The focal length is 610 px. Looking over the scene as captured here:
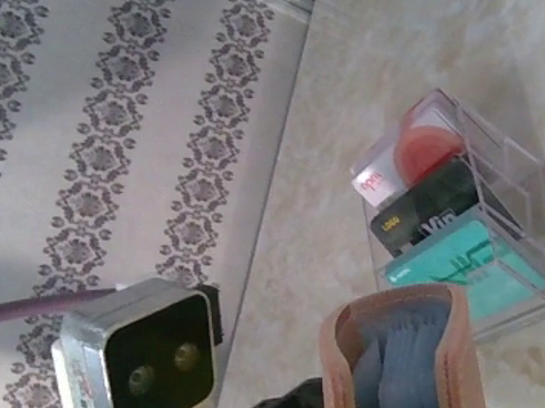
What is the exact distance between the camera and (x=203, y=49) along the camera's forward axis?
84.9cm

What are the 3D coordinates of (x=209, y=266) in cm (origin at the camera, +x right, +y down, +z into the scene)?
(-8.3, 8.5, 82.4)

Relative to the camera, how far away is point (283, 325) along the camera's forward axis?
0.63 m

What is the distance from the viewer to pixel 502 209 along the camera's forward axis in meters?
0.31

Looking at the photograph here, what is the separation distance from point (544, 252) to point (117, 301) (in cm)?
22.5

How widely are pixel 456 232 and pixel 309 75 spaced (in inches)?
19.53

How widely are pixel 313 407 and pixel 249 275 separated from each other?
54.8 cm

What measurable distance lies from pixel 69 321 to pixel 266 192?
0.68 metres

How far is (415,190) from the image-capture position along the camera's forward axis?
354mm

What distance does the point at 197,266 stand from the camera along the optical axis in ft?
2.69

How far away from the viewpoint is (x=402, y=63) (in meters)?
0.55

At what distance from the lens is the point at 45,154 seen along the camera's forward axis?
766 millimetres

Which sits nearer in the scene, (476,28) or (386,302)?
(386,302)

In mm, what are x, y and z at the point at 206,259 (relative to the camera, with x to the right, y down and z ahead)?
(-87, 76, 824)

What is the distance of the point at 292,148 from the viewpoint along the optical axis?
0.76m

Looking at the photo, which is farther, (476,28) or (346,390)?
(476,28)

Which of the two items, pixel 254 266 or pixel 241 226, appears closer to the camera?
pixel 254 266

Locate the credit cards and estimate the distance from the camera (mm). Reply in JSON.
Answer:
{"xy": [458, 227], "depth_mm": 315}
